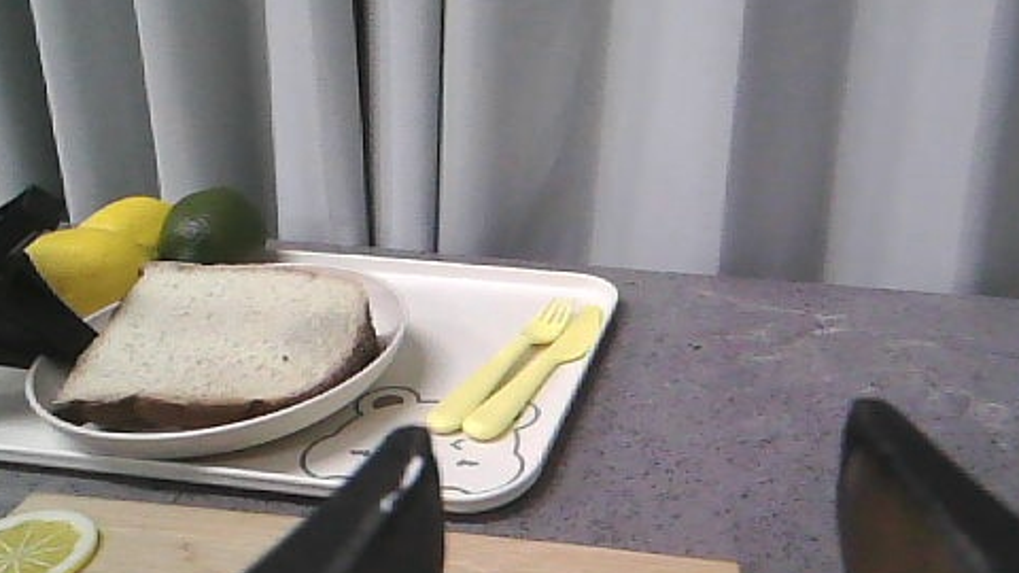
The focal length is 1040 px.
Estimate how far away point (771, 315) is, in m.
0.713
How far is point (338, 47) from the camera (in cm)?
76.7
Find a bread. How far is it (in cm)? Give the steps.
Location: (213, 344)
Endpoints: (92, 345), (376, 345)
Span in the image = 376 - 92 = 284 px
Real span ≈ 14.5 cm
Distance = focal length × real span / span in the image = 1040 × 14.5 / 284 = 53.1 cm
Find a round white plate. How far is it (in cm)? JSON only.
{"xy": [47, 376], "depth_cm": 55.5}
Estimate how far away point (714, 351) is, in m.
0.661
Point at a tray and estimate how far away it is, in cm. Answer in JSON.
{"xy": [468, 308], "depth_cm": 70.5}
